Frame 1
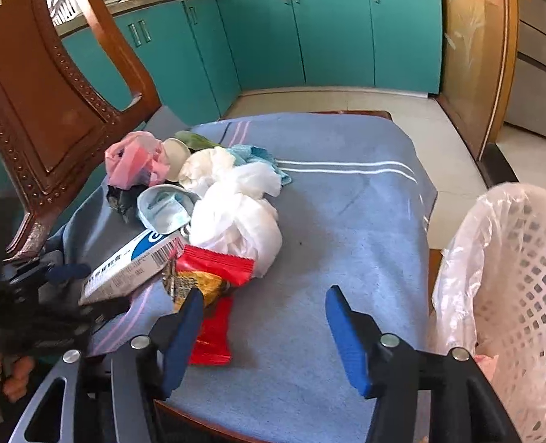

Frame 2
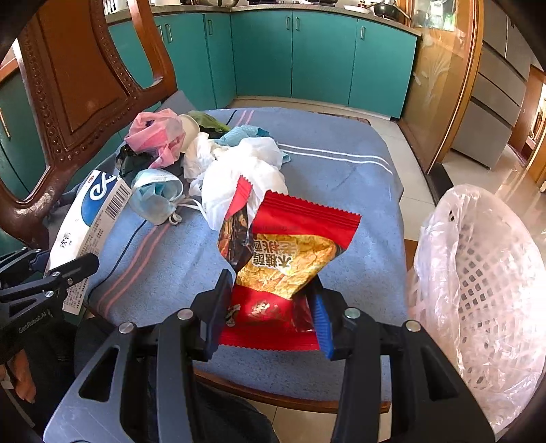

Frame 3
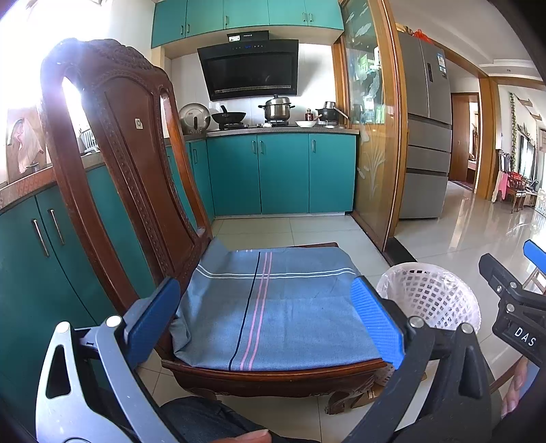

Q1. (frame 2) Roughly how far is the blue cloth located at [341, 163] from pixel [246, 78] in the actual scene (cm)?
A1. It's about 143.5cm.

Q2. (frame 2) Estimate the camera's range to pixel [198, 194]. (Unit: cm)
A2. Maybe 20.2cm.

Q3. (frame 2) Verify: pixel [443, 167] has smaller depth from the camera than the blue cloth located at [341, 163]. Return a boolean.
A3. False

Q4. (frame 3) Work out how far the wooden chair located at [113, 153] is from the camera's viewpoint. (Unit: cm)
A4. About 25.1cm from the camera.

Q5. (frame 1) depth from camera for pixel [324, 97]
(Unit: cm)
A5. It's about 132.4cm away.

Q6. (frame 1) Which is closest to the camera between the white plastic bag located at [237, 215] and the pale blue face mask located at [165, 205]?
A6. That would be the white plastic bag.

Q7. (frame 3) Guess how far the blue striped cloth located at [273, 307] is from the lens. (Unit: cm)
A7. Somewhere near 42.1cm.

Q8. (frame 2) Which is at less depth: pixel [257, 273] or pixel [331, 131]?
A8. Pixel [257, 273] is closer to the camera.

